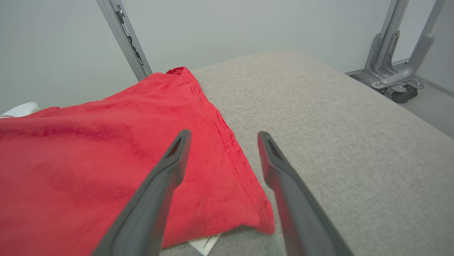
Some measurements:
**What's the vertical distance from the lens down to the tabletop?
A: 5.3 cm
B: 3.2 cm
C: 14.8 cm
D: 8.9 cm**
C

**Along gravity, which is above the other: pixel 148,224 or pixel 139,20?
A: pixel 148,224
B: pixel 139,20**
A

